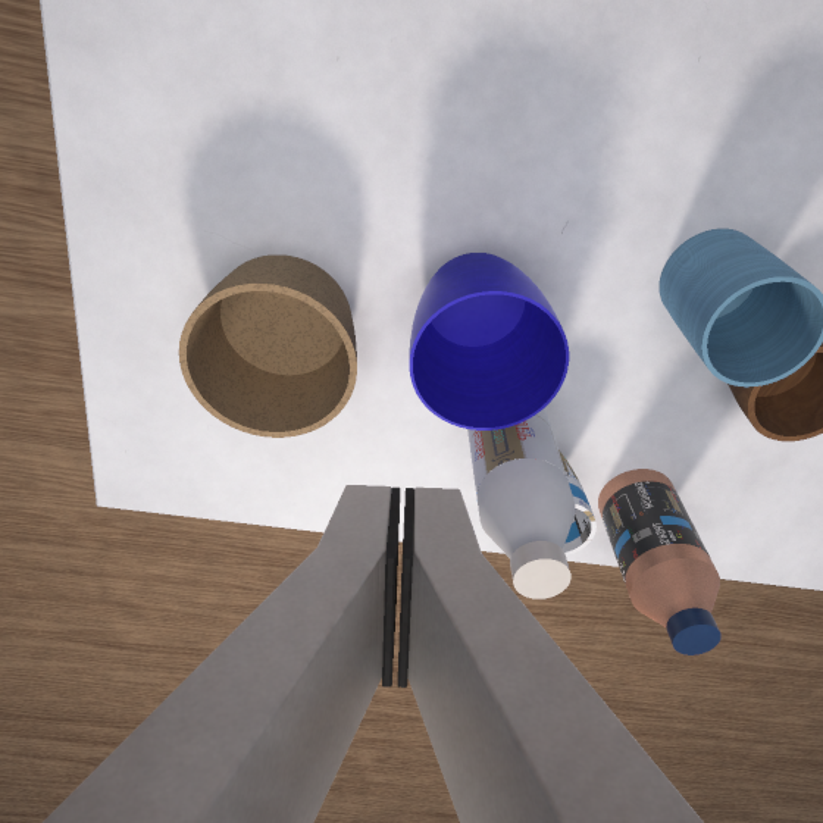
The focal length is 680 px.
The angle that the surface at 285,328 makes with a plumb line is 90°.
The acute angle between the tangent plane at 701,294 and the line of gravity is 0°.
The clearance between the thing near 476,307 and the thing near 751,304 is 2.9 inches.
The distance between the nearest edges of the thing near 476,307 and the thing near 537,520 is 0.6 inches.
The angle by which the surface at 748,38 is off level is 0°.
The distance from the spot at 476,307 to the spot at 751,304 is 7.0 inches.
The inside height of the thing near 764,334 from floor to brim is 3.1 inches.
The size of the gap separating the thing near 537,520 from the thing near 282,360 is 3.4 inches.
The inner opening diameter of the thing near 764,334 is 2.4 inches.
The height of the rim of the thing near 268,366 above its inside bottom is 2.3 inches.
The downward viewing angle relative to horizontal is 56°.
